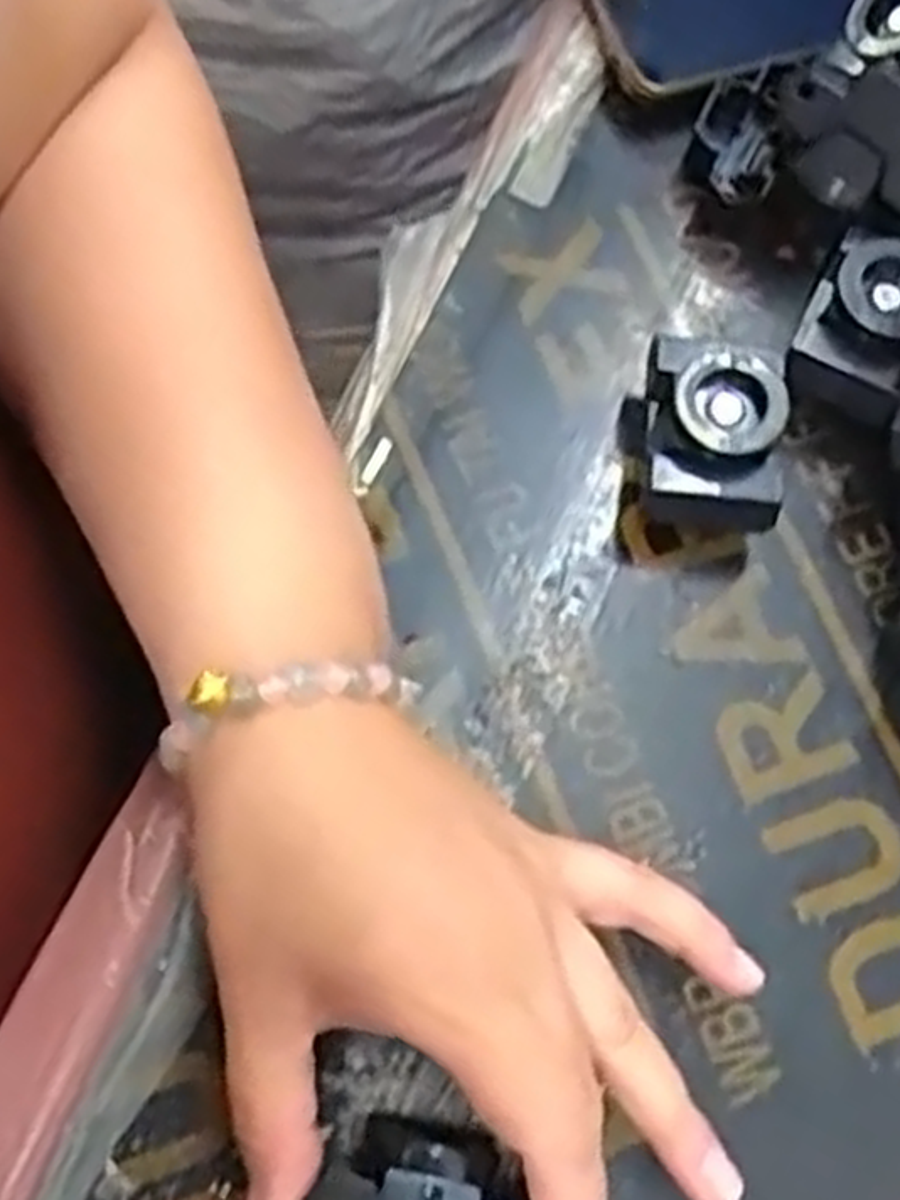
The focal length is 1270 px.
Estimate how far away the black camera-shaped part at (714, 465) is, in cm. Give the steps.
Opposite edges: (702, 338), (702, 566)
True span ≈ 6.8 cm
Span in pixels = 566 - 338 = 228 px
Depth = focal length × true span / span in pixels = 1270 × 6.8 / 228 = 37.9 cm
